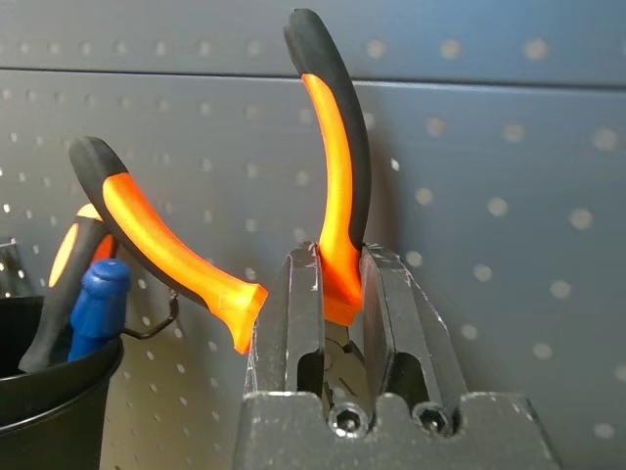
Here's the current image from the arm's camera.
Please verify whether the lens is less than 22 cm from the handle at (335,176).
yes
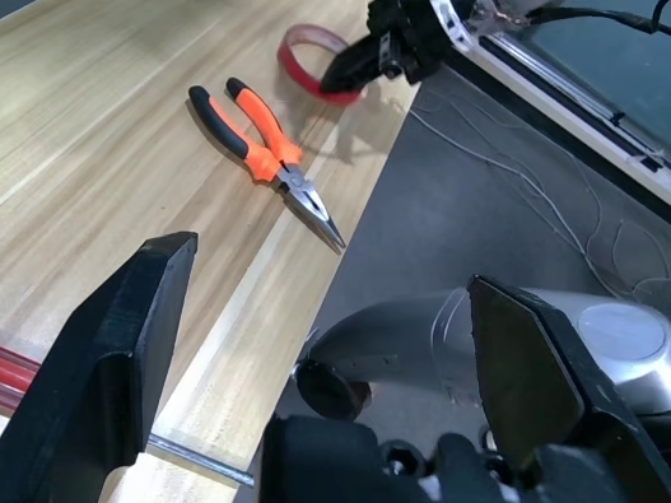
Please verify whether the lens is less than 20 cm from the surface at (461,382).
no
